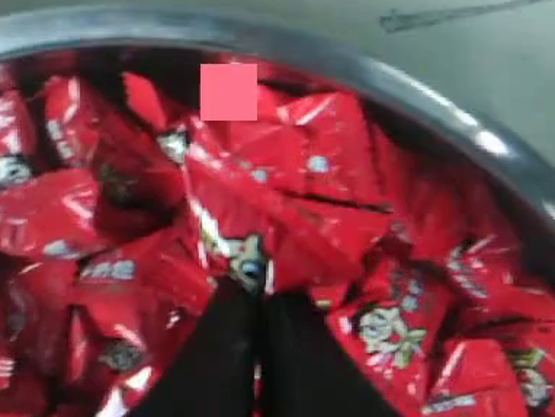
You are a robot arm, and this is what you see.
Find the depth of the spot at (504, 21). Reply in plain English.
Answer: 16.7 centimetres from the camera.
In this picture, how far from the camera is the spot at (207, 37)? Reply in plain English.
Answer: 13.4 centimetres, roughly.
depth from camera for the spot at (281, 406)
Reply in plain English.
Answer: I'd estimate 8.2 centimetres.
Work out how far the spot at (504, 21) is from the spot at (105, 270). Reply in plain English.
Answer: I get 10.9 centimetres.
How far is the spot at (300, 327) from where the picture was taken? Reply in plain English.
Answer: Estimated at 9.8 centimetres.
Find the distance between the spot at (446, 218) and the camera. Reply in plain English.
Answer: The depth is 15.9 centimetres.
